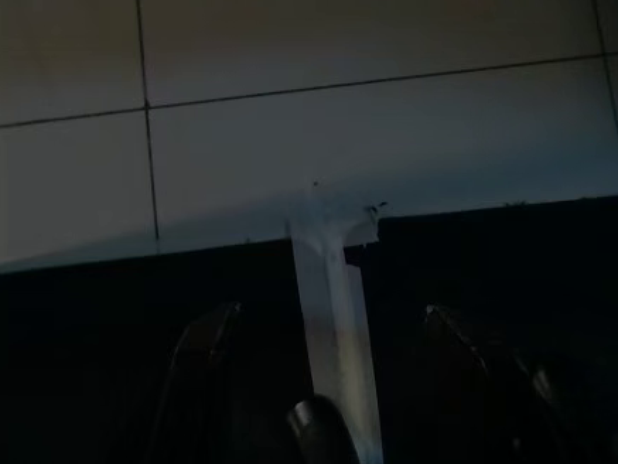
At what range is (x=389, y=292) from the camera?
68.1 centimetres

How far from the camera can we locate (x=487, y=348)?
8.8 centimetres

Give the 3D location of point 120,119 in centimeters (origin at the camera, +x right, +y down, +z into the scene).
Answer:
(-23.9, -14.3, 72.9)

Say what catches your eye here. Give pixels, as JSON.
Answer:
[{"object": "tiled floor", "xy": [393, 129]}]

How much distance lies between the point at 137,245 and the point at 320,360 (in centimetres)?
26.0

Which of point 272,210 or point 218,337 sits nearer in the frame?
point 218,337

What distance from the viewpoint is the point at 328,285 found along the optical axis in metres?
0.682

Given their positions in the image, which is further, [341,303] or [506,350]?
[341,303]

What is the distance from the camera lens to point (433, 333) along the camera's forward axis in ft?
0.335

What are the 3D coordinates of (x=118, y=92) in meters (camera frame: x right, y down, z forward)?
(-0.245, -0.179, 0.737)

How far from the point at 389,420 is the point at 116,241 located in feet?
1.259

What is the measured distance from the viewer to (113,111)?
28.80 inches

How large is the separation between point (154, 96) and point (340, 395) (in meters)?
0.435

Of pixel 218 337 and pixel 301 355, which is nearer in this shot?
pixel 218 337

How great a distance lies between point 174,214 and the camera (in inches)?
27.72

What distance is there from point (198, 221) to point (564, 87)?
21.80 inches

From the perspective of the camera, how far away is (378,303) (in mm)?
676

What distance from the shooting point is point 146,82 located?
2.433 feet
